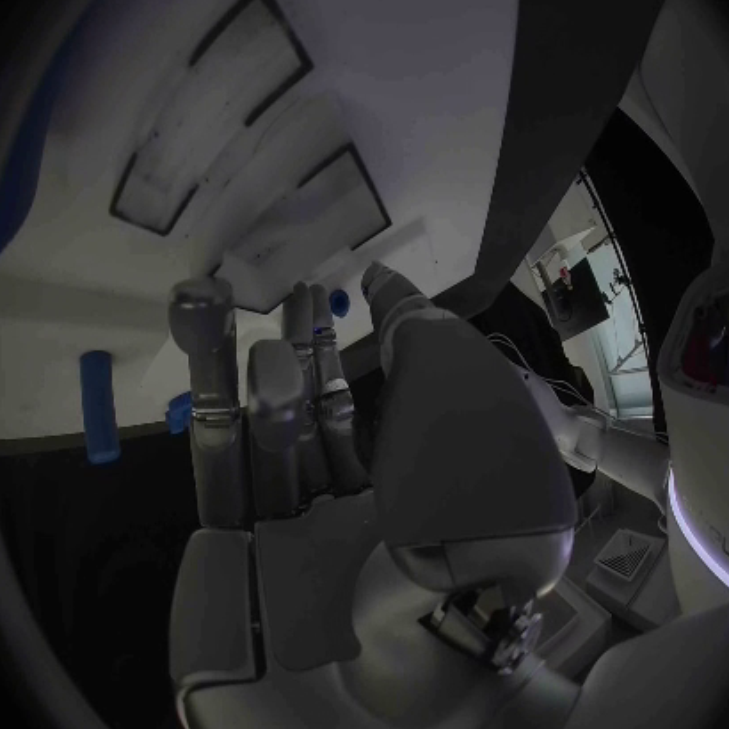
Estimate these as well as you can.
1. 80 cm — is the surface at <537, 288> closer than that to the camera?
no
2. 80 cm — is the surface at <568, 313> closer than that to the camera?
no
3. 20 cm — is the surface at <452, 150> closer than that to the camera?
yes
